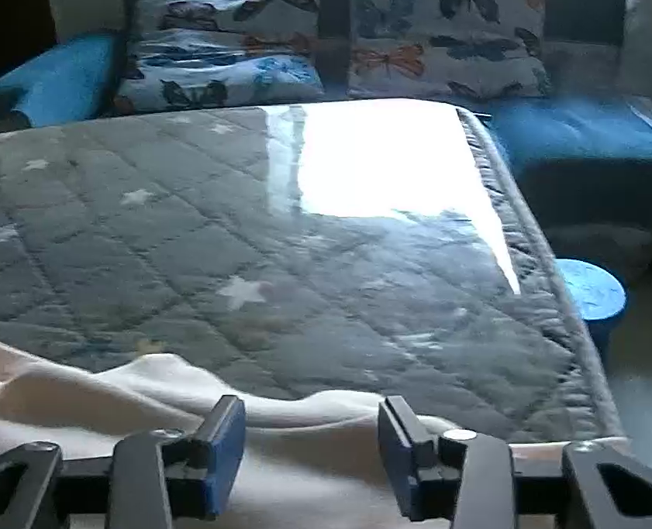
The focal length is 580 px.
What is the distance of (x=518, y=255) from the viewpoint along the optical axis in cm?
30.2

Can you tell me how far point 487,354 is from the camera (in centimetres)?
24.1

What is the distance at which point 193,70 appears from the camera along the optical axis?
5.148ft

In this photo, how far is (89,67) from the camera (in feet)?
5.008

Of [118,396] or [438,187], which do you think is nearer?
[118,396]

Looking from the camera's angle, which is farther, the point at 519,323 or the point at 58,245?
the point at 58,245

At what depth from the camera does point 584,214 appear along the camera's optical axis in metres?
1.279

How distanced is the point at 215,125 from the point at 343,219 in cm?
21.0

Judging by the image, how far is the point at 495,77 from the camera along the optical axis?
61.94 inches

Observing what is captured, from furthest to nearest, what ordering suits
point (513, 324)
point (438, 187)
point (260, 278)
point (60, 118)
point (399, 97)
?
point (399, 97)
point (60, 118)
point (438, 187)
point (260, 278)
point (513, 324)

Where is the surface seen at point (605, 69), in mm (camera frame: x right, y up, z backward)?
(923, 642, -1660)

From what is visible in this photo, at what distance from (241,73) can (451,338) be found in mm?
1452

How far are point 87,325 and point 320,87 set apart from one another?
1419mm

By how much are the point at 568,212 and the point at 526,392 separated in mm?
1180

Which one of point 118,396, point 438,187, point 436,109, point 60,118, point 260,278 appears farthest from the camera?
point 60,118

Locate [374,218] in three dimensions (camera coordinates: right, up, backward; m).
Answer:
(0.029, 0.028, -0.344)

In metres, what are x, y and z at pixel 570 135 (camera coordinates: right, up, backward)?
(0.596, 0.313, -1.293)

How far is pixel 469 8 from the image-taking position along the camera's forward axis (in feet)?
5.213

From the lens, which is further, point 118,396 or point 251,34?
point 251,34

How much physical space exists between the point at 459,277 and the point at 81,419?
0.191m

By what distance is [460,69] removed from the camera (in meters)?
1.584

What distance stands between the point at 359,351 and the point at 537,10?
67.55 inches

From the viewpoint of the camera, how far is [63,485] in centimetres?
7.9
